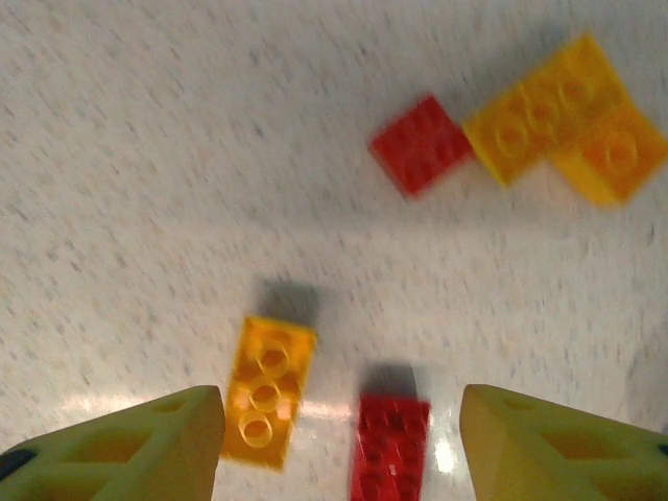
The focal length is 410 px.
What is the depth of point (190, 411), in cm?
7.6
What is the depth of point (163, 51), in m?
0.18
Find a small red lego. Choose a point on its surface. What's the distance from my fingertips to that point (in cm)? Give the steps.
Where the fingertips would meet: pixel (341, 406), depth ≈ 9.3 cm
Small red lego: pixel (423, 143), depth ≈ 16.9 cm
Forward = object depth - fingertip depth = 16.9 - 9.3 = 7.6 cm
Right of the fingertips ≈ 3.5 cm
Down from the fingertips ≈ -8.1 cm
Total distance = sqrt(forward^2 + right^2 + down^2) = sqrt(7.6^2 + 3.5^2 + (-8.1)^2) = 11.6 cm
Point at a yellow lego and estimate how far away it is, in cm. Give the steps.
Location: (277, 349)
Opposite edges: (248, 461), (282, 323)
Size in the image = sqrt((282 - 248)^2 + (461 - 323)^2) = 142 px
Actual size ≈ 6.3 cm
Distance = focal length * actual size / size in the image = 410 * 6.3 / 142 = 18.2 cm
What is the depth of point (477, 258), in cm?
19.2
